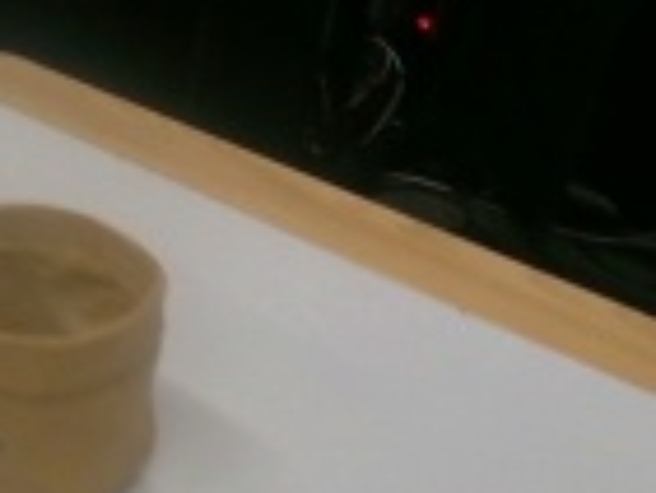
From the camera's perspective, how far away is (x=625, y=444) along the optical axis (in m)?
0.391

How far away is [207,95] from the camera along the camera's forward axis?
1.577 metres

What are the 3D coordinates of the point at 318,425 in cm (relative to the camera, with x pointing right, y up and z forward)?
(-0.4, -6.5, 36.8)

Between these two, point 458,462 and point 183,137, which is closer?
point 458,462

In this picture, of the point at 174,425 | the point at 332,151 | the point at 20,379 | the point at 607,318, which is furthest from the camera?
the point at 332,151

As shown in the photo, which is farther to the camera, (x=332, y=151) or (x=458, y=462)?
(x=332, y=151)

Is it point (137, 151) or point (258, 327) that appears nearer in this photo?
point (258, 327)

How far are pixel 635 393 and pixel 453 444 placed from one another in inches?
3.61

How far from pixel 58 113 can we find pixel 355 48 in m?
1.445

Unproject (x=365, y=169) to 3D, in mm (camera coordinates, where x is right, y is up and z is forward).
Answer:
(70, 156, 2083)

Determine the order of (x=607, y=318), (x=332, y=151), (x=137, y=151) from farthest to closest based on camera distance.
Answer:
1. (x=332, y=151)
2. (x=137, y=151)
3. (x=607, y=318)

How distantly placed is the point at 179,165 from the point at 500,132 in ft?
4.583

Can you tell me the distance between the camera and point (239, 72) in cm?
161.0

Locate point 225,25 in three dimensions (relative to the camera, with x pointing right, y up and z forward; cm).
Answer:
(-15.9, 33.6, 153.8)

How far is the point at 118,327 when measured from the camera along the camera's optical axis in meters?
0.270

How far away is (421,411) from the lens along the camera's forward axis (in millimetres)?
386

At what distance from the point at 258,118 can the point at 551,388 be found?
4.349ft

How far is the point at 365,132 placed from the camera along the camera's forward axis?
2077 millimetres

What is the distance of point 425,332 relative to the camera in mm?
432

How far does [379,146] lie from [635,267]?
1.811 feet

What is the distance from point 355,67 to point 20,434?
1.793m

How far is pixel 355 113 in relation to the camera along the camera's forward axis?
2.060 m

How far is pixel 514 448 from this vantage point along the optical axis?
376mm
